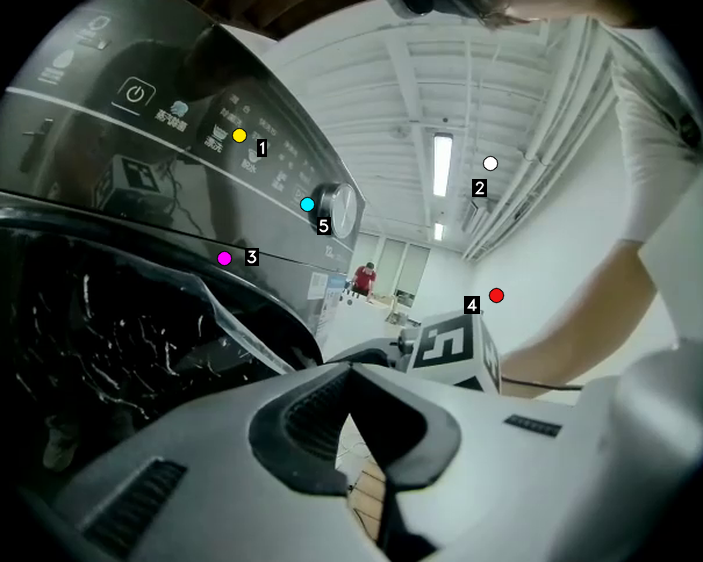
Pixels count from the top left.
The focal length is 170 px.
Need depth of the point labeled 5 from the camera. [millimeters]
159
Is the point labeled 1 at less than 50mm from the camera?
No.
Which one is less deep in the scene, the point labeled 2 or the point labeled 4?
point labeled 2
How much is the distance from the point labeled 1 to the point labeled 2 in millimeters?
2851
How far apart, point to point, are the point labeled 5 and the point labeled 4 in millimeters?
3903
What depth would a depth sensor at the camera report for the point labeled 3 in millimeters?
103
